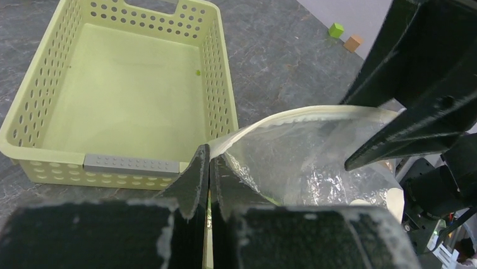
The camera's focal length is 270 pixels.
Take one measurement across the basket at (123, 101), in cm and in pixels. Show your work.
Real size ≈ 21.0 cm
Opposite edges: (29, 67), (237, 122)
Apparent size = √((237 − 29)² + (122 − 67)²) = 215 px
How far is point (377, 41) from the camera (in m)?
0.20
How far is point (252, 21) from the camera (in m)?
0.60
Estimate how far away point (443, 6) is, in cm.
16.9
